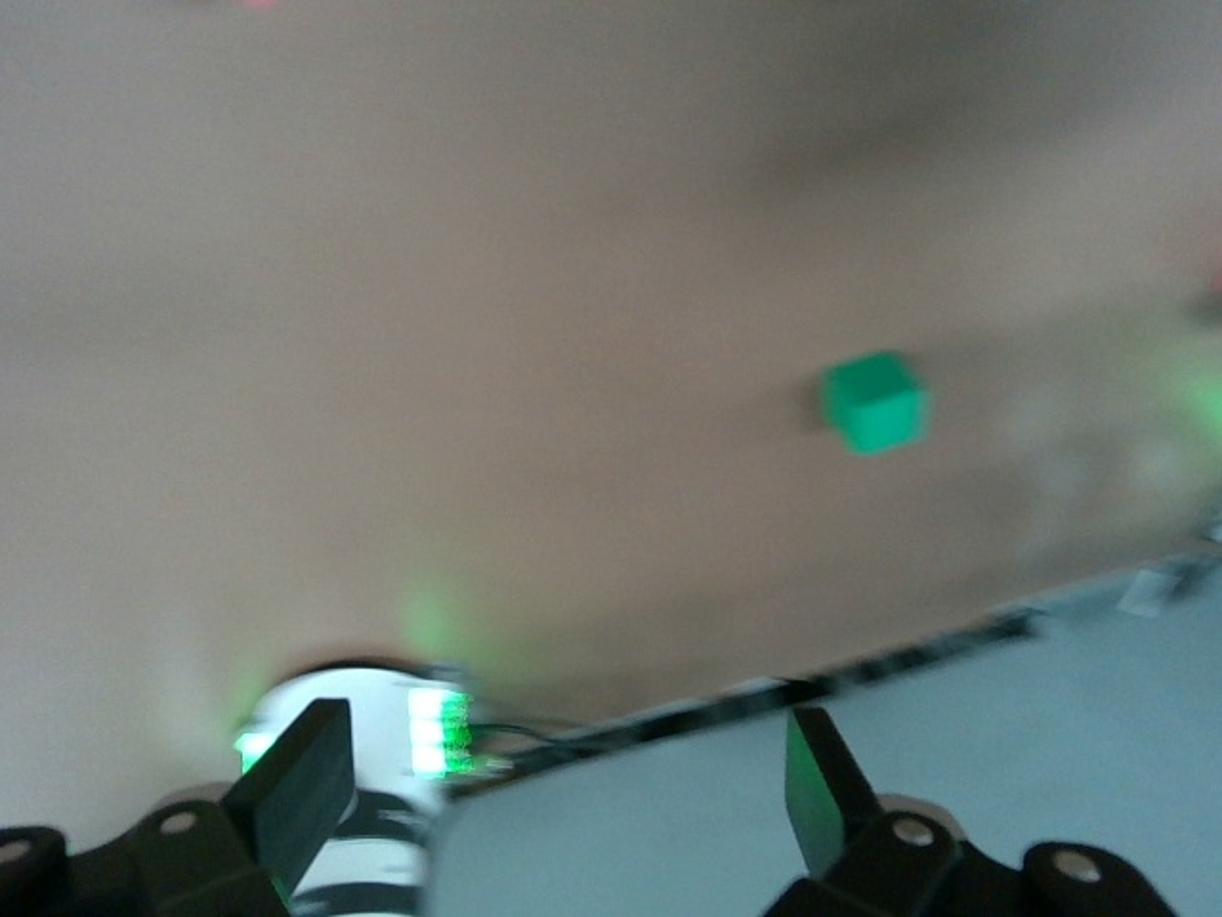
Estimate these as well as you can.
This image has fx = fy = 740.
(1) Measure the width of the green cube at [875, 400] from the image. Use m. Round it.
Solution: 0.07
(2) distance from camera to the green cube at [875, 400]? Use m. Round it.
Solution: 0.52
